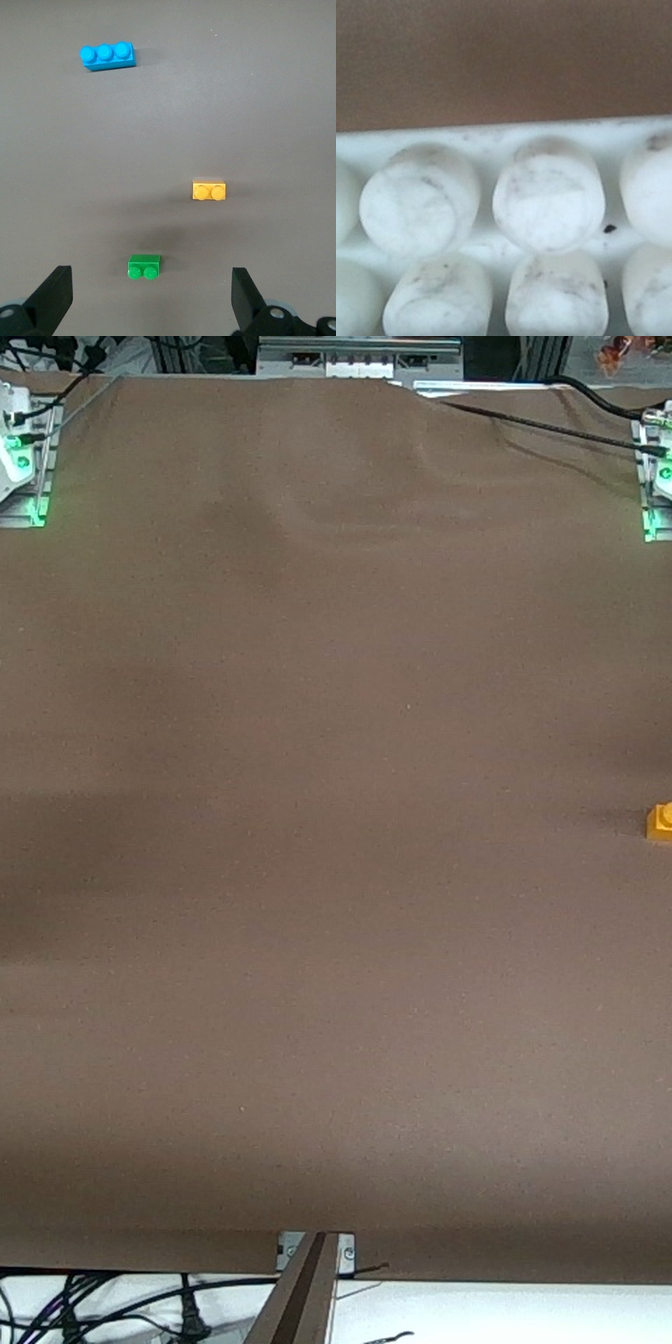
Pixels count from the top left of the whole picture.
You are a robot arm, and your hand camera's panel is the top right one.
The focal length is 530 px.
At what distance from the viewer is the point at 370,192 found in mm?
129

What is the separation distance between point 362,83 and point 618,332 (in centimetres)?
10.2

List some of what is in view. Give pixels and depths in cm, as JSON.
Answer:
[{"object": "studs", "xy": [438, 204], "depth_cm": 12.8}]

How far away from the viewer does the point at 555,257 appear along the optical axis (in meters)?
0.140

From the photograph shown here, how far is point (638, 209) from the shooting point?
0.126 meters

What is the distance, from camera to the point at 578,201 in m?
0.124

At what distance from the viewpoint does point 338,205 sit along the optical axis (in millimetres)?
137

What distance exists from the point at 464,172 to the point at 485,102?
20mm

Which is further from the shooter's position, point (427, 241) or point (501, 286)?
point (501, 286)

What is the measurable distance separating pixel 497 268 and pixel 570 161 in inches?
1.77

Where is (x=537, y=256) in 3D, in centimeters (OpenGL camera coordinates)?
(0.9, -2.4, -14.3)

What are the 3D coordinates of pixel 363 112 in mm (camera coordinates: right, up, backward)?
(-37, 15, -147)

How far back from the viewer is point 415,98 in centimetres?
14.4

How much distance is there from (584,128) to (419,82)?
0.045 m

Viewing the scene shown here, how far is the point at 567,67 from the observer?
0.449 feet

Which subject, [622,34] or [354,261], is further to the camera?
[354,261]

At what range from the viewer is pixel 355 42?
0.460ft
